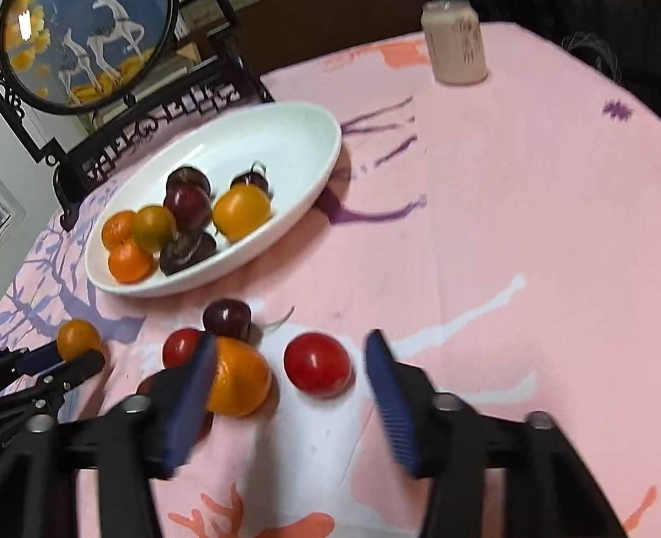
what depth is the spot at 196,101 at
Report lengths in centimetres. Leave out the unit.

44.1

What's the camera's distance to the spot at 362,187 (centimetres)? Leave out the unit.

24.1

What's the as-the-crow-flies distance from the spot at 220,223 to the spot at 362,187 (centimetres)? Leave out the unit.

10.4

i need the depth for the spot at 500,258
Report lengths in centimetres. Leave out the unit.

16.5

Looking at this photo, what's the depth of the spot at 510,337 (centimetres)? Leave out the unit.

13.8

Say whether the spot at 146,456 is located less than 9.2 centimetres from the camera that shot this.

yes

